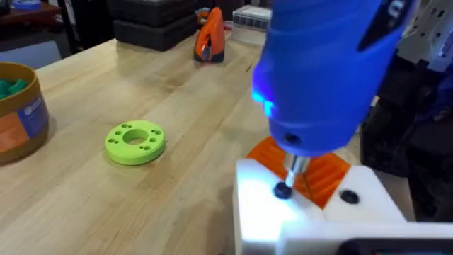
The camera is 281 mm above the tabletop.
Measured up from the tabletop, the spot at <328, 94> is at 243 mm.
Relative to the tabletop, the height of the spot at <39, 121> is 43 mm.
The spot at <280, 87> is 241 mm above the tabletop.
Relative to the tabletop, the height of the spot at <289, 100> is 237 mm.
